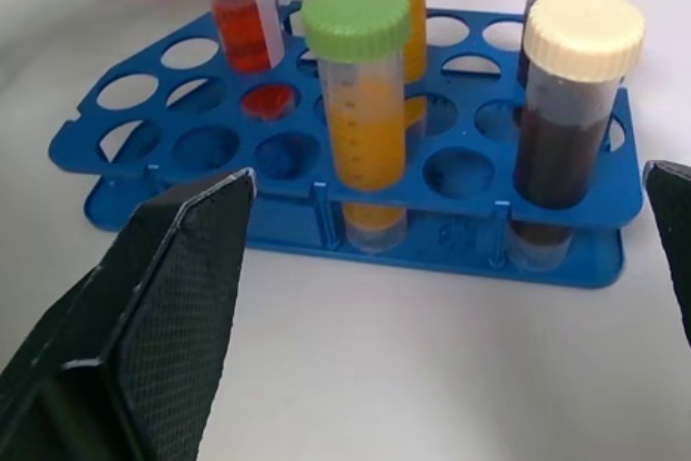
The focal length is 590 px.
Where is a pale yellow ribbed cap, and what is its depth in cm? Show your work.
Location: (584, 36)
Edge pixels: (527, 22), (639, 48)
Apparent span = √((639 − 527)² + (48 − 22)²) = 115 px
Real span ≈ 3.4 cm
Distance = focal length × real span ÷ apparent span = 590 × 3.4 ÷ 115 = 17.4 cm
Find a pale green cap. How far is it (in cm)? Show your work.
Location: (356, 18)
Edge pixels: (306, 27), (408, 10)
Apparent span = √((408 − 306)² + (27 − 10)²) = 103 px
Real span ≈ 3.2 cm
Distance = focal length × real span ÷ apparent span = 590 × 3.2 ÷ 103 = 18.3 cm
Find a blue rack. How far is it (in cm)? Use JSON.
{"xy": [291, 226], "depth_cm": 24.0}
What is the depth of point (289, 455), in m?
0.198
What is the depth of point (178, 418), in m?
0.068
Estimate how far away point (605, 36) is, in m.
0.170
